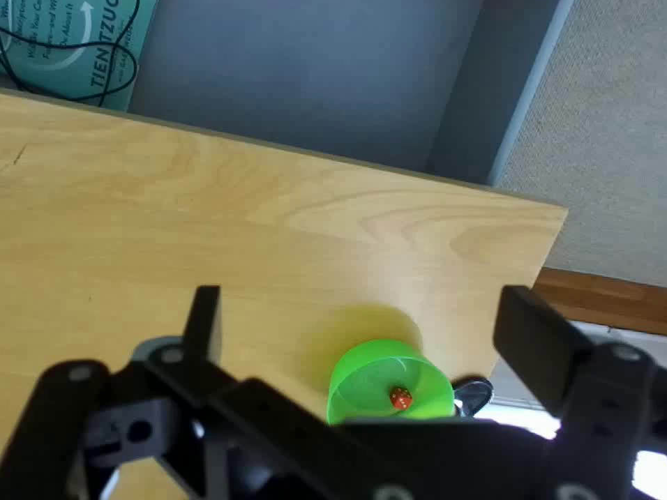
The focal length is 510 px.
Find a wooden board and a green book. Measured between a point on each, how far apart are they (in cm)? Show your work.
Wooden board: at (601, 300), depth ≈ 141.0 cm
Green book: at (65, 21), depth ≈ 54.9 cm
Difference across the image ≈ 121.0 cm
Depth difference = 141.0 − 54.9 = 86.1 cm
Total distance = √(difference across the image² + depth difference²) = √(121.0² + 86.1²) = 148.5 cm
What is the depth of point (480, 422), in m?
0.097
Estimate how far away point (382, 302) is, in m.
0.482
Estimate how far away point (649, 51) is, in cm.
115.5
